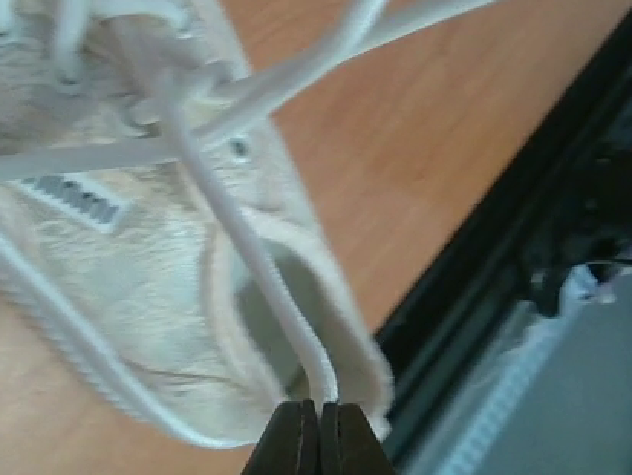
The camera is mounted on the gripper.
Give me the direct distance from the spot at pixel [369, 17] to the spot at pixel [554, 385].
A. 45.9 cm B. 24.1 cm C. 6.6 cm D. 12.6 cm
A
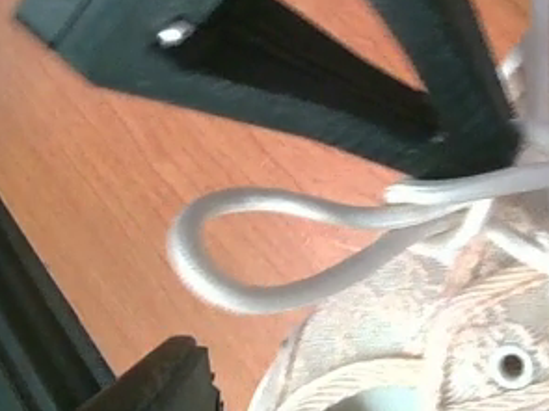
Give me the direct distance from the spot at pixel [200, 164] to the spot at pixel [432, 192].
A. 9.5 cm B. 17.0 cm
B
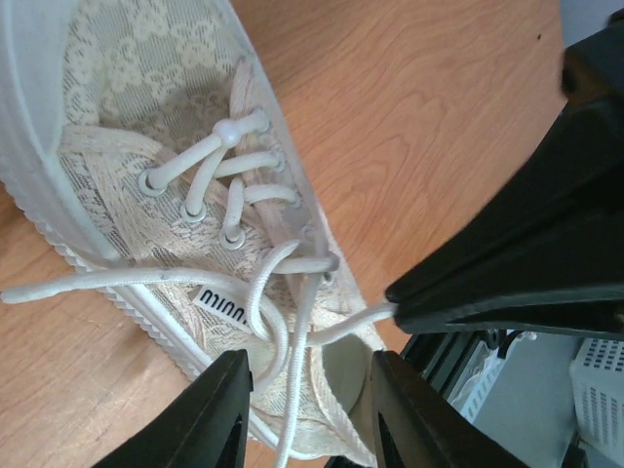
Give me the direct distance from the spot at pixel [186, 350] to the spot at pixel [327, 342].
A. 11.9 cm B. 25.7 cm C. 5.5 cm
C
